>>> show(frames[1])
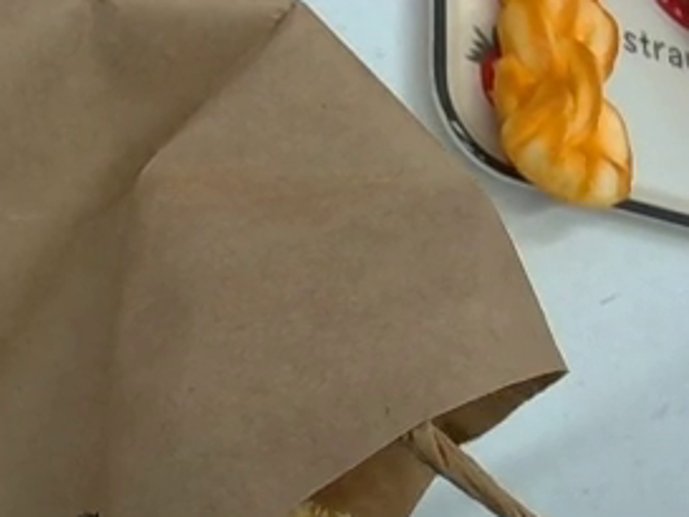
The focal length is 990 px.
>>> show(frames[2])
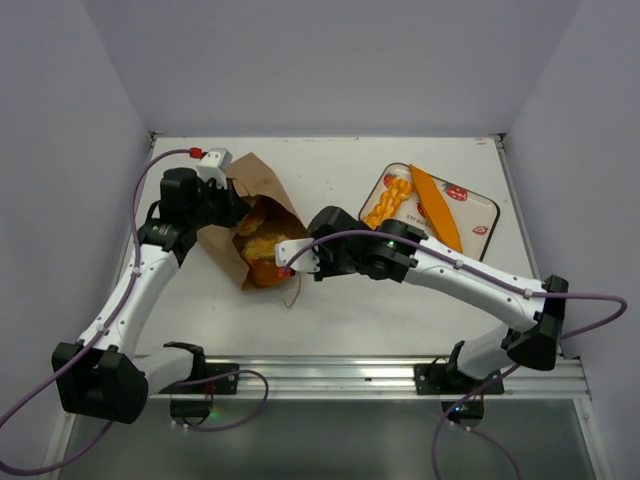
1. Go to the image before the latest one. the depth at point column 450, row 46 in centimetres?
48.2
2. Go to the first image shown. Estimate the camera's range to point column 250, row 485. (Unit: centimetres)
12.0
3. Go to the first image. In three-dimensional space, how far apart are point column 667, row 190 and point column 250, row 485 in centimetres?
44.4
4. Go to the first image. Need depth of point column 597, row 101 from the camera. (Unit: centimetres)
46.3
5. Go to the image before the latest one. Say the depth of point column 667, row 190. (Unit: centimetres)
52.6
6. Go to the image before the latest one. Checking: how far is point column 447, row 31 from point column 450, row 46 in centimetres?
0.7
